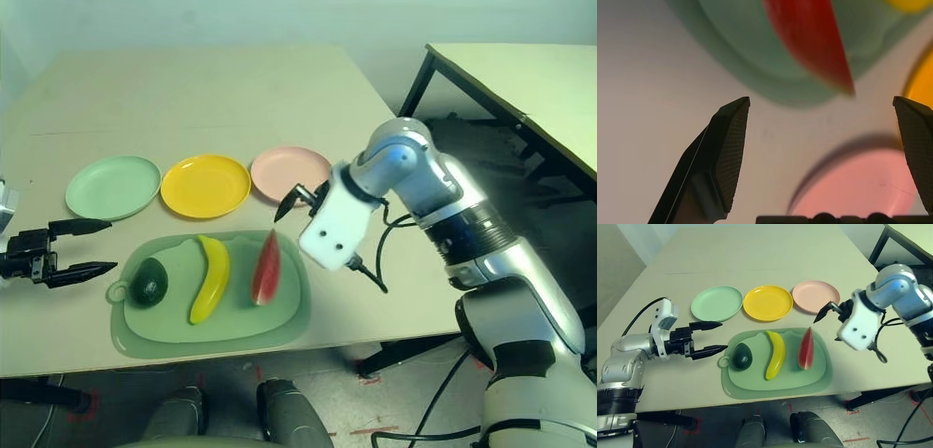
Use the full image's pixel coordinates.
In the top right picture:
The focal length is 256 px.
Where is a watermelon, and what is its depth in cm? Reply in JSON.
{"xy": [797, 7], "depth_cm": 21.1}
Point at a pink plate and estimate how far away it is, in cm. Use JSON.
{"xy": [861, 184], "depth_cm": 32.2}
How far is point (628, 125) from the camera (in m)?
0.199
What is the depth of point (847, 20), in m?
0.231
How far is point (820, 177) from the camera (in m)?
0.294
